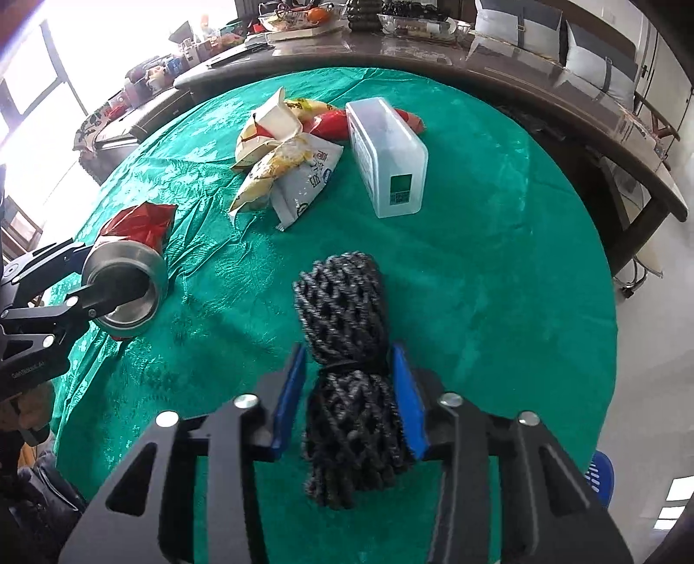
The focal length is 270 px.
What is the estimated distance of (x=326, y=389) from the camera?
10.8 centimetres

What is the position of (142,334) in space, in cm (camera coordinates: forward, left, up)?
(15.2, 15.1, -3.5)

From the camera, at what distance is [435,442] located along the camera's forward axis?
63mm

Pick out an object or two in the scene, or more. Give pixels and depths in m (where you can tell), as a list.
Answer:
- wrappers (286, 160): 0.159 m
- box (385, 156): 0.141 m
- black foam net sleeve (347, 329)

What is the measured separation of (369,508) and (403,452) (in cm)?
4.9

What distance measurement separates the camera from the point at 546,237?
0.551 ft

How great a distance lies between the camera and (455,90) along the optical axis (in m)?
0.289

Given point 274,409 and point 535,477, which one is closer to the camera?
point 535,477

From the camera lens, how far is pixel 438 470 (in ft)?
0.355

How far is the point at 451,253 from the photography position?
0.166m

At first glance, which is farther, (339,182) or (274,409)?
(339,182)

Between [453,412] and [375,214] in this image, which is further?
[375,214]

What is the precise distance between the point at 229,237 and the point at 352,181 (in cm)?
10.6

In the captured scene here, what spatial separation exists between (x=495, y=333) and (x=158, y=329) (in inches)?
8.75

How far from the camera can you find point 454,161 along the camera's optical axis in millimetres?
211

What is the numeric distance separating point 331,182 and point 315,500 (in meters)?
0.210

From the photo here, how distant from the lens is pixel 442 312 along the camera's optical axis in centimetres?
14.8

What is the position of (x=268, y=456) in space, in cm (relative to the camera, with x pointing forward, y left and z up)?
(6.3, 2.2, -4.8)
